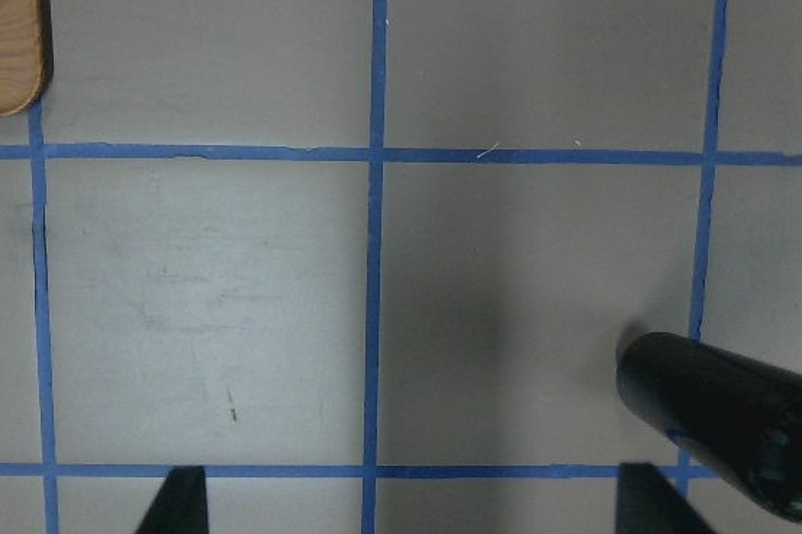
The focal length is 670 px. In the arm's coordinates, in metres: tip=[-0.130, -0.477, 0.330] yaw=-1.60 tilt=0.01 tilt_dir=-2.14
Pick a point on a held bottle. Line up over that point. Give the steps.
Held bottle: pixel (728, 417)
Going straight down, the gripper lands at: (367, 266)
Gap right in the picture: about 0.187 m
Gap up in the picture: about -0.060 m
Picture right, in the arm's axes = (cos(yaw), sin(yaw)) = (cos(-1.60), sin(-1.60)) = (-0.029, -1.000)
Picture up, in the arm's axes = (-sin(yaw), cos(yaw)) = (1.000, -0.029)
Move = gap right * picture right + gap up * picture up = 0.187 * (-0.029, -1.000) + (-0.060) * (1.000, -0.029) = (-0.065, -0.185) m
New position = tip + move = (-0.130, -0.477) + (-0.065, -0.185) = (-0.195, -0.662) m
Length of the move = sqrt((-0.065)^2 + (-0.185)^2) = 0.196 m
Already lined up (within 0.02 m)? 0.196 >= 0.02, so no
